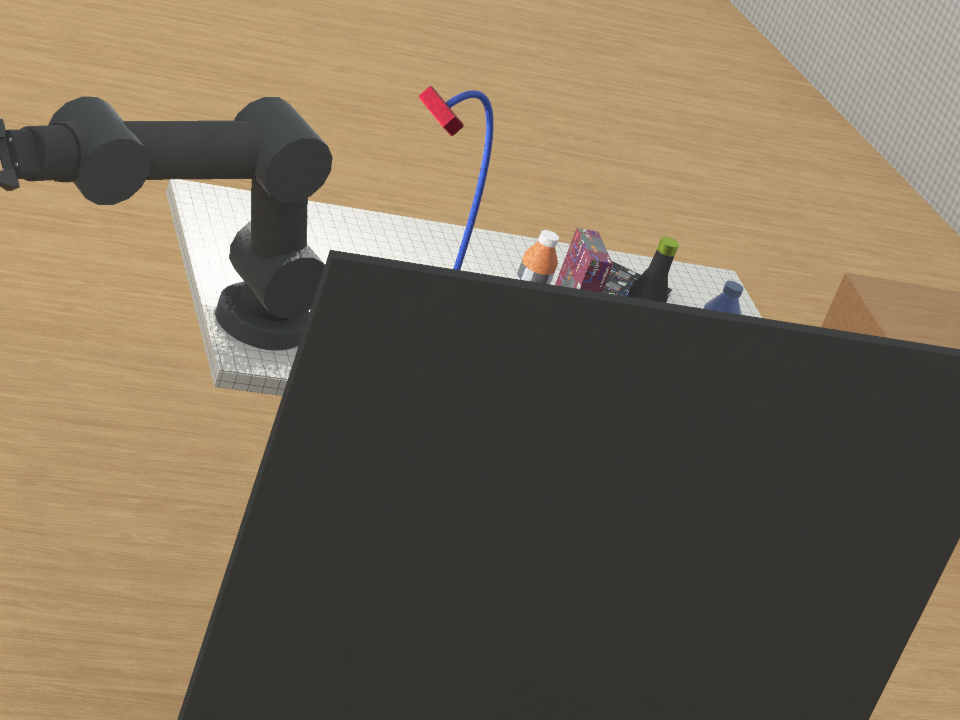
I need to know if the spot at pixel (926, 430) is closer than 2 m to the camera.
No.
Check: the spot at pixel (35, 155) nearer than 4 m to camera?
Yes.
Find the depth of the spot at pixel (181, 291).
5.50 m.
Need depth of the spot at pixel (249, 253) from the camera.
3.59 m.
